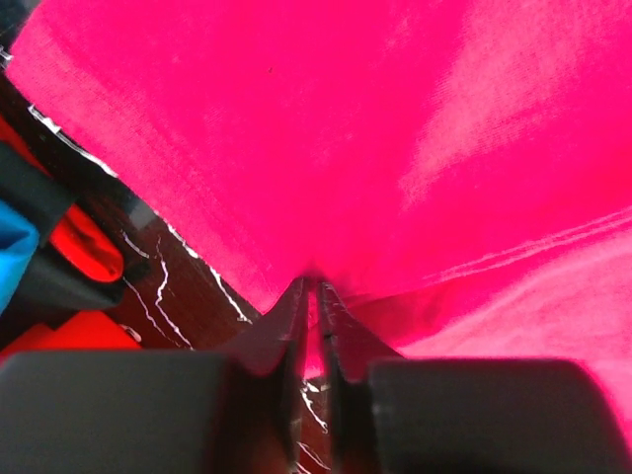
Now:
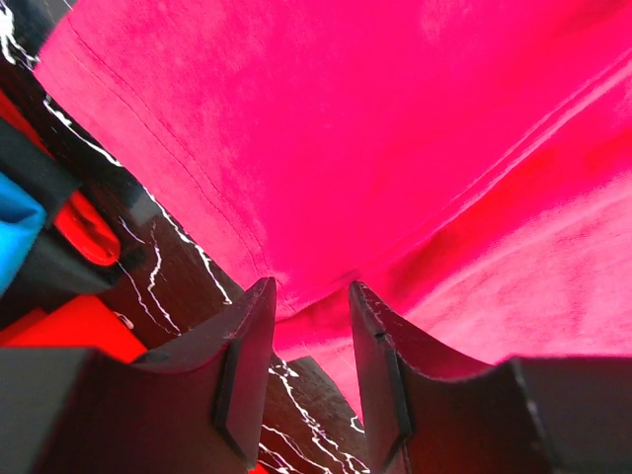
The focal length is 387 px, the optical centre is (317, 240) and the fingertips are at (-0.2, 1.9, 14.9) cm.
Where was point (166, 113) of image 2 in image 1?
[161, 118]
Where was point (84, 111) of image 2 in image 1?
[66, 115]
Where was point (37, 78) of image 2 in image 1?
[9, 78]
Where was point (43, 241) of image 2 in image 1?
[39, 262]
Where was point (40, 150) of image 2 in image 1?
[29, 162]
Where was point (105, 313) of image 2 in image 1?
[111, 327]
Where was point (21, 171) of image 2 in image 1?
[9, 188]
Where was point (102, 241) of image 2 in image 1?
[103, 257]
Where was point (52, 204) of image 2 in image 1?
[46, 223]
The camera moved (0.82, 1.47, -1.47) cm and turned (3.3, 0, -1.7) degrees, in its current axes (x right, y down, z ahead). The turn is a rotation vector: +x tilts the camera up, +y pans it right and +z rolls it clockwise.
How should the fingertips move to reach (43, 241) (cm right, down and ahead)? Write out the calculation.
Same point in image 1: (39, 262)
Lens distortion: small
Corrected for the turn = (39, 262) rotated by (-3.3, 0, 1.7) degrees = (37, 276)
Parallax in y = 276 - 241 = 35 px
Pixels from centre = 276 - 240 = 36 px
Depth = (focal length · move down - pixels from centre · move ahead) / parallax = (387 · 1.47 - 36 · (-1.47)) / 35 = (568.89 - (-52.92)) / 35 = 621.81 / 35 = 17.8 cm
Right of the camera ≈ -12.8 cm
Down from the camera ≈ 0.0 cm
Offset = (right, down, depth) - fingertips = (-12.8, 0.0, 17.8) - (-0.2, 1.9, 14.9) = (-12.6, -1.9, 2.9) cm
Would the fingertips close on that exact spot? no
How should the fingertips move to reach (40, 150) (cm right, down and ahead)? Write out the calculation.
Same point in image 1: (29, 162)
Lens distortion: small
Corrected for the turn = (29, 162) rotated by (-3.3, 0, 1.7) degrees = (34, 177)
Parallax in y = 177 - 150 = 27 px
Pixels from centre = 177 - 240 = -63 px
Depth = (focal length · move down - pixels from centre · move ahead) / parallax = (387 · 1.47 - (-63) · (-1.47)) / 27 = (568.89 - 92.61) / 27 = 476.28 / 27 = 17.6 cm
Right of the camera ≈ -12.8 cm
Down from the camera ≈ -4.2 cm
Offset = (right, down, depth) - fingertips = (-12.8, -4.2, 17.6) - (-0.2, 1.9, 14.9) = (-12.6, -6.1, 2.7) cm
Would the fingertips close on that exact spot? no
